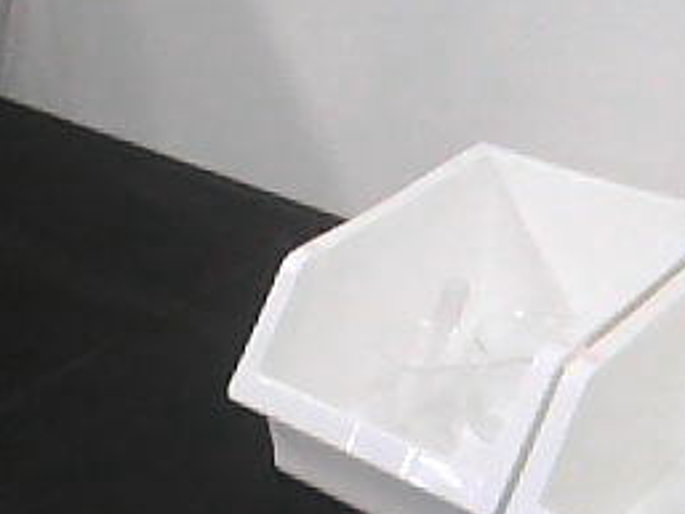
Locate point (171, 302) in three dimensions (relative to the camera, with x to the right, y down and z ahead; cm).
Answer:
(-10.9, 2.9, 83.4)

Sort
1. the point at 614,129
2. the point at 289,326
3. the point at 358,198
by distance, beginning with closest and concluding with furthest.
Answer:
the point at 289,326, the point at 614,129, the point at 358,198

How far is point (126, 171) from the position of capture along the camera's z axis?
3.301ft

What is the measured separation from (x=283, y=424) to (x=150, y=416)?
0.120m

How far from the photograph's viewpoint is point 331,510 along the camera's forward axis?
0.655m

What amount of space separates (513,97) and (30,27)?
45.6 cm

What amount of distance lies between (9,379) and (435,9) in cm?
35.0

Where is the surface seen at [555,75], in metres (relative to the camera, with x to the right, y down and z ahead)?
(0.127, -0.108, 0.805)

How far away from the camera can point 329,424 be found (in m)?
0.614

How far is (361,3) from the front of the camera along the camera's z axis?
0.873m

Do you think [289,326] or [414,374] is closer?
[289,326]

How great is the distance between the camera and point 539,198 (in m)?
0.764

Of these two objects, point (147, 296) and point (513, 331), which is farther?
point (147, 296)

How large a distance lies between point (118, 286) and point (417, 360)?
0.232 metres

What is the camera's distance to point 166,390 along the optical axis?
2.451 ft

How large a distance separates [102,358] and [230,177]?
0.869 feet

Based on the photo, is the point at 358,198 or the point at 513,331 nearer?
the point at 513,331

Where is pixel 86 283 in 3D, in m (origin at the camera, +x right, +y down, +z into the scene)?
(-0.167, 0.018, 0.852)

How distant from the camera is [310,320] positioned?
662 mm

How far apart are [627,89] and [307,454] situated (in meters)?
0.293

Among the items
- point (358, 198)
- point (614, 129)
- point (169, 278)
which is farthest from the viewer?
point (358, 198)

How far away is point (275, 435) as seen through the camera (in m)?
0.670

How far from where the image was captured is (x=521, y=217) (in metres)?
0.770
